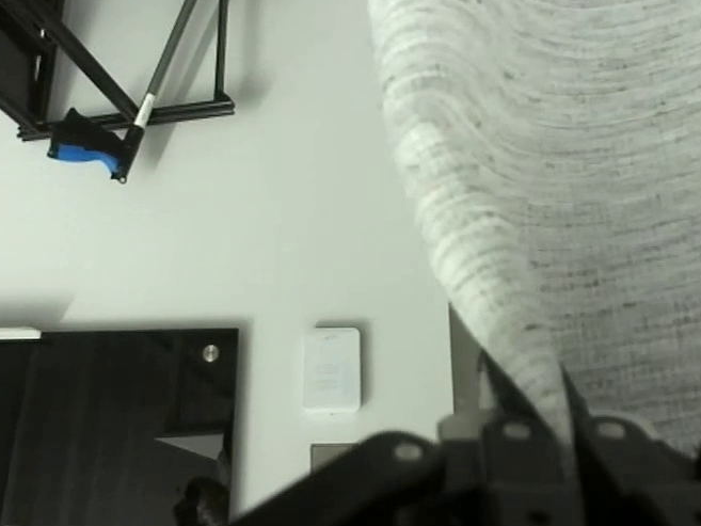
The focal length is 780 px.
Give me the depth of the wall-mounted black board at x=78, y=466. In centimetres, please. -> 114.5 centimetres.
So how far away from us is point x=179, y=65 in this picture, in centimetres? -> 138.0 centimetres.
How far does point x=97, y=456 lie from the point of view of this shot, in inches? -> 45.3 inches.
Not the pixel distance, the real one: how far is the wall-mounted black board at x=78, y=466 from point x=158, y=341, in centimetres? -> 21.4 centimetres.
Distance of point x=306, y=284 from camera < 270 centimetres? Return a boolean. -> True
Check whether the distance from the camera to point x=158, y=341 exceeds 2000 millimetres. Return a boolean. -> False
